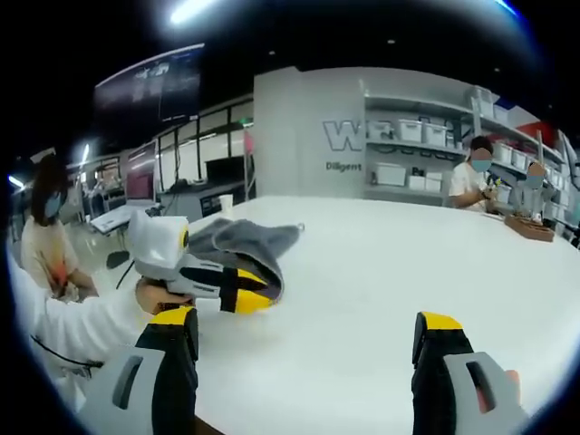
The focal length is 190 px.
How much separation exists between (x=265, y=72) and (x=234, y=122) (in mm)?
1438

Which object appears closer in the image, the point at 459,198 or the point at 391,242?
the point at 391,242

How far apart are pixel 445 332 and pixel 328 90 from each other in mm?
3180

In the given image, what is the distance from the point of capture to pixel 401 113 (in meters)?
2.15

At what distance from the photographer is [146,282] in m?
0.18

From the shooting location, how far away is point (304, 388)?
6.19 inches

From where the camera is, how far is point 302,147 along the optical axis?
2.80 m

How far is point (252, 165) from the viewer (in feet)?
9.45

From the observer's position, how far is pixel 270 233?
1.918ft

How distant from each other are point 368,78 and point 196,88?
109.50 inches

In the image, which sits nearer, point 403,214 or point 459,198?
point 403,214

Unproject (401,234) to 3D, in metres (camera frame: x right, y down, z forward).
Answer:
(0.338, 0.028, 0.582)

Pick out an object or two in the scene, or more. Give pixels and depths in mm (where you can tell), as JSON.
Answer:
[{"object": "person", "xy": [45, 236]}, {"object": "towel", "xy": [249, 240], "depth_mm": 458}]

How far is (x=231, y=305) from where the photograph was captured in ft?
0.68

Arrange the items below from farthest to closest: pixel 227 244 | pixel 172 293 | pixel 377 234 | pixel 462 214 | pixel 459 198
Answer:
pixel 459 198 → pixel 462 214 → pixel 377 234 → pixel 227 244 → pixel 172 293

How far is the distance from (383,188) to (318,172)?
3.575 feet

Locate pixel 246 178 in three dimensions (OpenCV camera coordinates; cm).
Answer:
(-87.3, -75.6, 292.3)

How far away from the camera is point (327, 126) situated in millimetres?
2597
